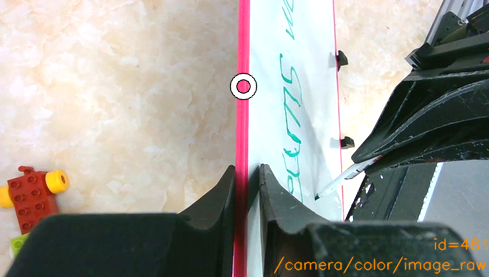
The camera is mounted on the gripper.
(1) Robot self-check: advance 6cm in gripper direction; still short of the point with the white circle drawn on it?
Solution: no
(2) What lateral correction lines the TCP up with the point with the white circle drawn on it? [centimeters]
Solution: left by 0.3cm
